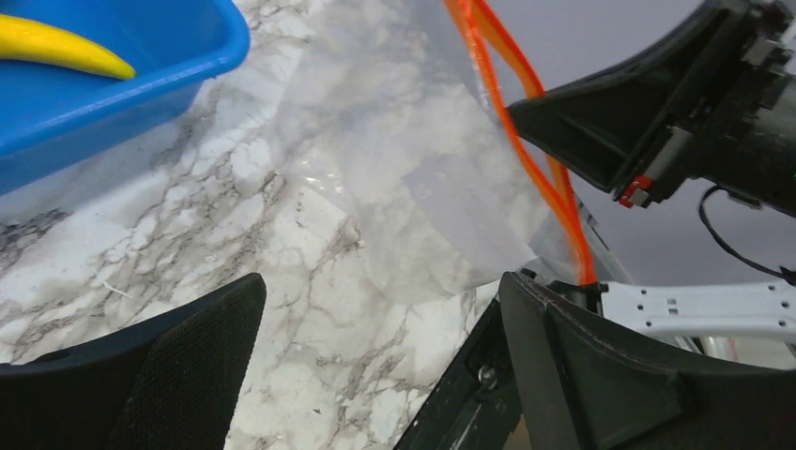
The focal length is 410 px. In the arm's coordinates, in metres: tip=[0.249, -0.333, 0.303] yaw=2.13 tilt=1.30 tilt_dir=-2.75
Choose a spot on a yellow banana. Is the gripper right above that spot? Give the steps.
Yellow banana: at (37, 42)
Going straight down, the gripper lands at: (229, 348)
Offset right in the picture ~ -0.193 m
Offset up in the picture ~ 0.234 m
Picture right, in the arm's axes = (cos(yaw), sin(yaw)) = (cos(2.13), sin(2.13)) = (-0.531, 0.848)
Picture up, in the arm's axes = (-sin(yaw), cos(yaw)) = (-0.848, -0.531)
Move = offset right * picture right + offset up * picture up = -0.193 * (-0.531, 0.848) + 0.234 * (-0.848, -0.531) = (-0.096, -0.288) m
New position = tip + move = (0.249, -0.333) + (-0.096, -0.288) = (0.153, -0.621) m
Length of the move = sqrt((-0.096)**2 + (-0.288)**2) = 0.304 m
Lined up (within 0.02 m)? 0.304 >= 0.02, so no
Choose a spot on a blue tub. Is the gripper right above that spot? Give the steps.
Blue tub: at (73, 112)
Going straight down, the gripper lands at: (229, 348)
Offset right in the picture ~ -0.136 m
Offset up in the picture ~ 0.128 m
Picture right, in the arm's axes = (cos(yaw), sin(yaw)) = (cos(2.13), sin(2.13)) = (-0.531, 0.848)
Picture up, in the arm's axes = (-sin(yaw), cos(yaw)) = (-0.848, -0.531)
Move = offset right * picture right + offset up * picture up = -0.136 * (-0.531, 0.848) + 0.128 * (-0.848, -0.531) = (-0.036, -0.183) m
New position = tip + move = (0.249, -0.333) + (-0.036, -0.183) = (0.213, -0.516) m
Length of the move = sqrt((-0.036)**2 + (-0.183)**2) = 0.187 m
Lined up (within 0.02 m)? 0.187 >= 0.02, so no
